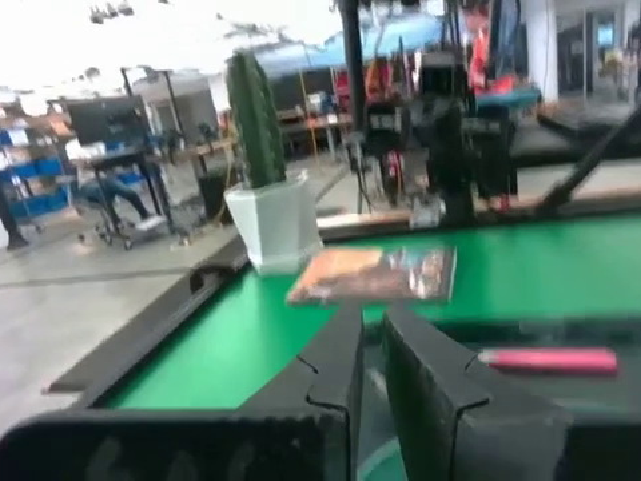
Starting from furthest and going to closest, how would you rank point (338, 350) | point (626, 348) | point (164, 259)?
point (164, 259)
point (626, 348)
point (338, 350)

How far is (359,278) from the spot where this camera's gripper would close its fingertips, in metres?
0.441

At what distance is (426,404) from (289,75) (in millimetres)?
4462

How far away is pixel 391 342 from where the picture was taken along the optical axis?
0.088 m

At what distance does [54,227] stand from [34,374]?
345.2 cm

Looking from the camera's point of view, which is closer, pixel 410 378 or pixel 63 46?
pixel 410 378

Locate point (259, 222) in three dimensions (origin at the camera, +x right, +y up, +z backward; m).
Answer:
(-0.094, 0.028, -0.675)

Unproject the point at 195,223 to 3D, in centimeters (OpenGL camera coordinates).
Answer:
(-119.9, 15.9, -419.7)

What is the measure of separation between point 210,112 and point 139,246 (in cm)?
154.2

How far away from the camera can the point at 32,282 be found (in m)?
3.598

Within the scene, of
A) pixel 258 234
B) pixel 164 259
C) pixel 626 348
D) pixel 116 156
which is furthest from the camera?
pixel 116 156

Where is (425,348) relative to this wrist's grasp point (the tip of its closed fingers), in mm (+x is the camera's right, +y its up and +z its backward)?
(6, 1, 32)

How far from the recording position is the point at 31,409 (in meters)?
1.935

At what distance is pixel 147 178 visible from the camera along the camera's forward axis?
14.710 feet

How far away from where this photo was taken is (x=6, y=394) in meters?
2.095

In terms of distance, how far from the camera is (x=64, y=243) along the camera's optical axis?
4.530m

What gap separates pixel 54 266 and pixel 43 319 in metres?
1.223

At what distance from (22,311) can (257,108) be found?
10.523ft

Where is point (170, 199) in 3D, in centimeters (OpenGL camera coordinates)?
(-163.6, 44.3, -476.0)

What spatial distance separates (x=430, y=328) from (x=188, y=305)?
529 millimetres

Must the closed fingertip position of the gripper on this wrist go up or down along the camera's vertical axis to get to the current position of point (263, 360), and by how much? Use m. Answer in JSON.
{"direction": "down", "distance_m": 0.098}

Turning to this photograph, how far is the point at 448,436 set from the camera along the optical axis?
0.060m

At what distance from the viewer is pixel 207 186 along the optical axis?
178.76 inches

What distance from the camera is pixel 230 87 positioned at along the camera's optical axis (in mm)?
649

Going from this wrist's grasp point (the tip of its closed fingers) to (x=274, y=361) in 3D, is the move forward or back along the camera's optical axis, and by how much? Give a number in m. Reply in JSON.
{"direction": "forward", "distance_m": 0.313}

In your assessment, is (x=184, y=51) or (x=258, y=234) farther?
(x=184, y=51)
